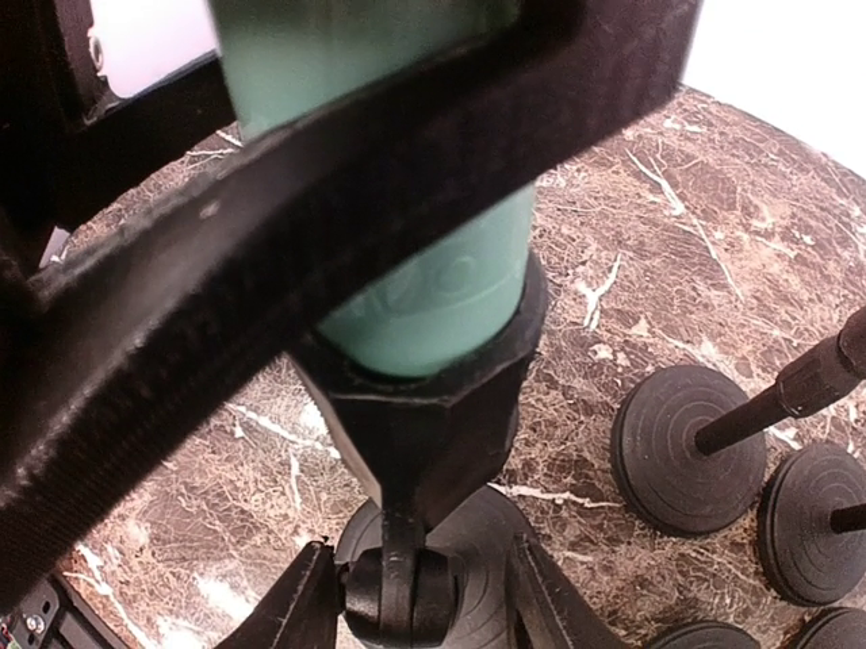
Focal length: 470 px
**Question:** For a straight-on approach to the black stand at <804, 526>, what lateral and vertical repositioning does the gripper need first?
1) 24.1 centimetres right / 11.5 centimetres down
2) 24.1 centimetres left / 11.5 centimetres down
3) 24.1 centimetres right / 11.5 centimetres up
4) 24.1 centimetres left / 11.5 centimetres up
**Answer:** 1)

